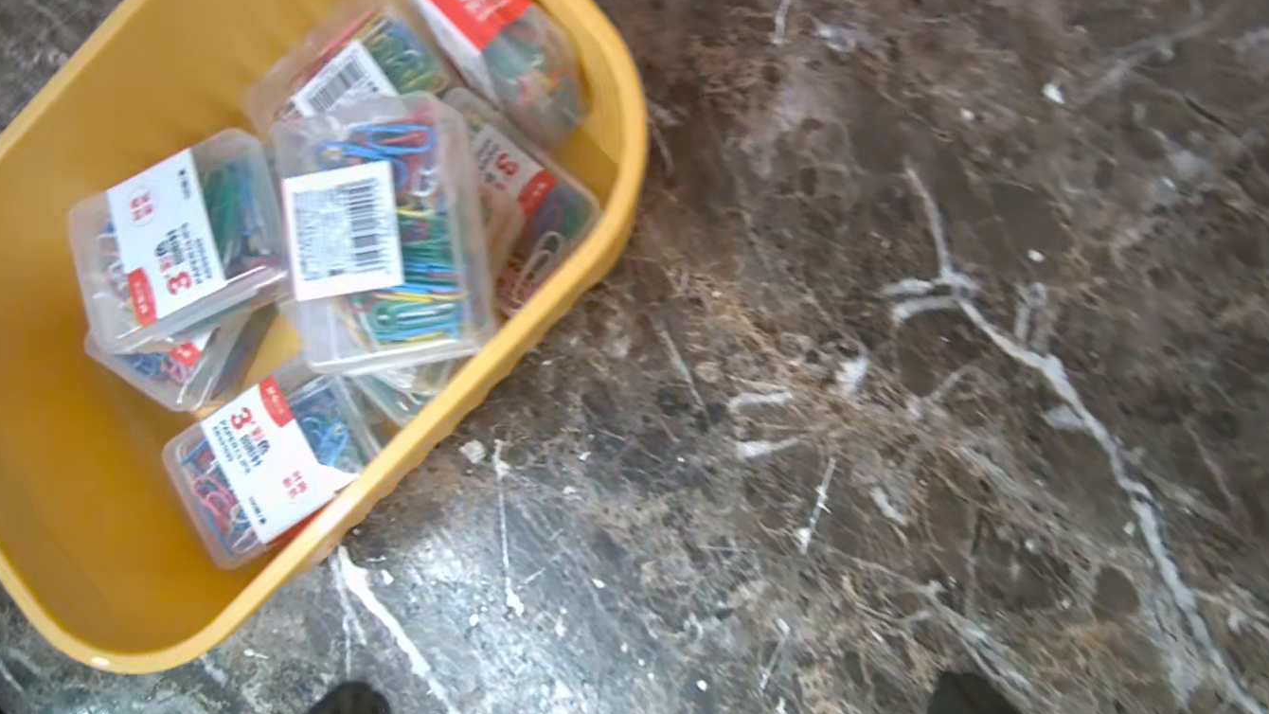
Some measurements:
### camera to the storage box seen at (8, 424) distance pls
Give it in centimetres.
about 21.9 centimetres

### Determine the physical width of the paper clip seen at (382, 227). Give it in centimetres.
about 5.3 centimetres

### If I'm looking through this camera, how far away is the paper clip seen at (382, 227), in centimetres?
about 17.6 centimetres

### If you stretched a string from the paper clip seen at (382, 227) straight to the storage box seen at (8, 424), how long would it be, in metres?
about 0.164 metres

